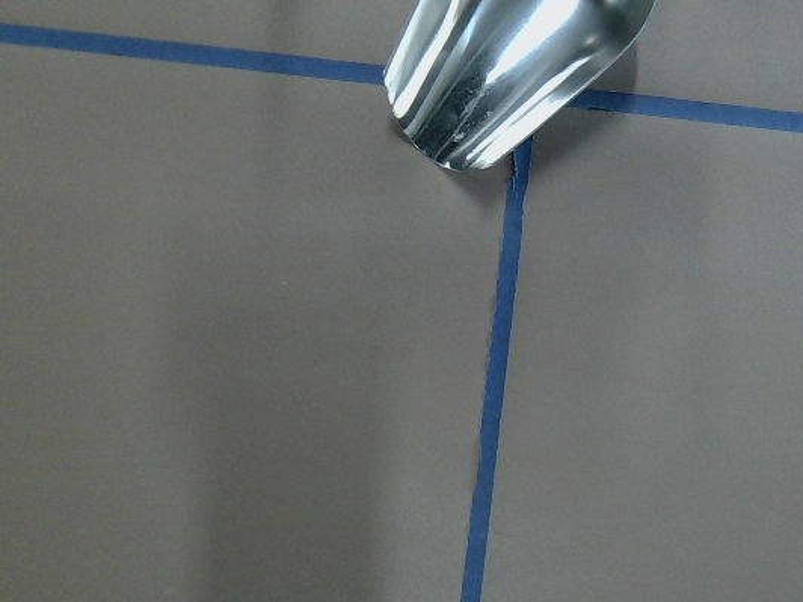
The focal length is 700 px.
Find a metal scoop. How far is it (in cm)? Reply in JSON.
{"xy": [510, 30], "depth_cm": 33.2}
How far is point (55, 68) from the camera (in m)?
0.35
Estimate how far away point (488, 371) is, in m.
0.36
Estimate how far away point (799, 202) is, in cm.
35.9
